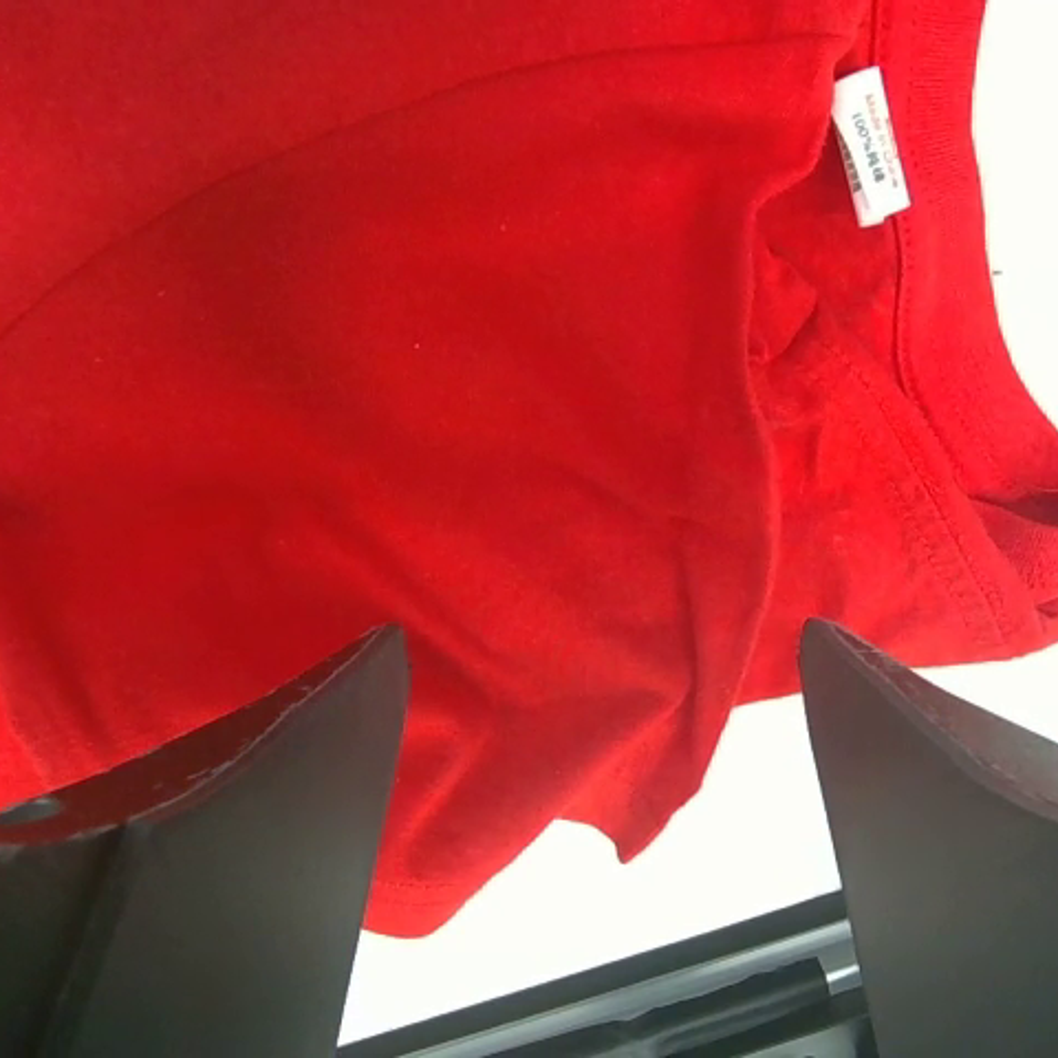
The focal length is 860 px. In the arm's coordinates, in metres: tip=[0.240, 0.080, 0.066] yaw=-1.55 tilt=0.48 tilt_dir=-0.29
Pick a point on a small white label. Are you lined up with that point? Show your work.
Small white label: pixel (858, 104)
Going straight down, the gripper lands at: (570, 536)
Gap right in the picture ≈ 0.053 m
Gap up in the picture ≈ 0.086 m
Picture right, in the arm's axes = (cos(yaw), sin(yaw)) = (cos(-1.55), sin(-1.55)) = (0.021, -1.000)
Picture up, in the arm's axes = (-sin(yaw), cos(yaw)) = (1.000, 0.021)
Move = gap right × picture right + gap up × picture up = 0.053 × (0.021, -1.000) + 0.086 × (1.000, 0.021) = (0.087, -0.051) m
Goal = tip + move = (0.240, 0.080) + (0.087, -0.051) = (0.327, 0.029) m
Distance to move = √(0.087² + (-0.051)²) = 0.101 m
Lined up (within 0.02 m)? 0.101 ≥ 0.02, so no
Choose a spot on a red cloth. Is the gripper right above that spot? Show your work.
Red cloth: pixel (477, 325)
Going straight down, the gripper lands at: (570, 536)
Gap right in the picture ≈ -0.017 m
Gap up in the picture ≈ 0.047 m
Picture right, in the arm's axes = (cos(yaw), sin(yaw)) = (cos(-1.55), sin(-1.55)) = (0.021, -1.000)
Picture up, in the arm's axes = (-sin(yaw), cos(yaw)) = (1.000, 0.021)
Move = gap right × picture right + gap up × picture up = -0.017 × (0.021, -1.000) + 0.047 × (1.000, 0.021) = (0.047, 0.018) m
Goal = tip + move = (0.240, 0.080) + (0.047, 0.018) = (0.287, 0.098) m
Distance to move = √(0.047² + 0.018²) = 0.050 m
Lined up (within 0.02 m)? 0.050 ≥ 0.02, so no
